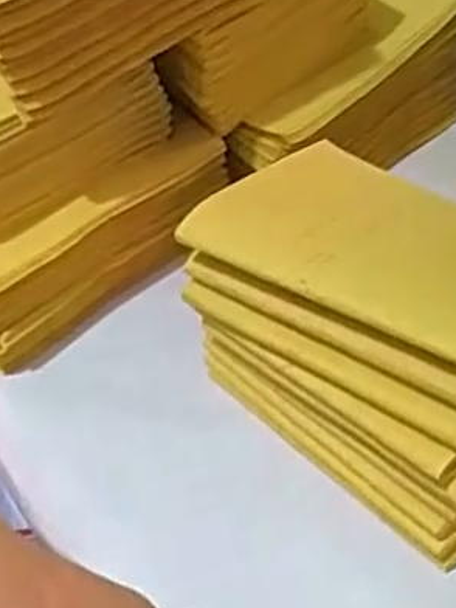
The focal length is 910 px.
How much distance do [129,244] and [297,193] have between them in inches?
5.04

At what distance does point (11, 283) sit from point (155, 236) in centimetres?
8.6

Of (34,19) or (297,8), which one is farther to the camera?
(297,8)

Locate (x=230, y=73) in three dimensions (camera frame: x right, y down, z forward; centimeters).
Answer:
(0.1, -12.5, 48.8)

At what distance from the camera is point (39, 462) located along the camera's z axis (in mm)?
517

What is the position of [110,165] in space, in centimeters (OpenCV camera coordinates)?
(-6.3, -7.6, 50.3)

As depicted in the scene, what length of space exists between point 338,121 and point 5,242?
7.65 inches

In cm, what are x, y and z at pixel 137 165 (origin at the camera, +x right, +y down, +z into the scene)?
(-4.9, -7.7, 50.7)

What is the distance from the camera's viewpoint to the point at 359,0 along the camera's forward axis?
1.666 feet

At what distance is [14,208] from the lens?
48.1 cm

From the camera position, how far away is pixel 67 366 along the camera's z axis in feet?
1.73

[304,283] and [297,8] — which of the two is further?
[297,8]

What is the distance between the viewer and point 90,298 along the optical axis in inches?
20.43

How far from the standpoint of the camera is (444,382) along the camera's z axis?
1.131 feet

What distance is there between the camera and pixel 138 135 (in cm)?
50.1

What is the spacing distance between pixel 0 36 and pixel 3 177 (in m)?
0.09

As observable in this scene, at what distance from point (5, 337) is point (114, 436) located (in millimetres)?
79

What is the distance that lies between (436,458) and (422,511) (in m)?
0.04

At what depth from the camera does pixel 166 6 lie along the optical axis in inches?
16.87

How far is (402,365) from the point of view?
0.36m
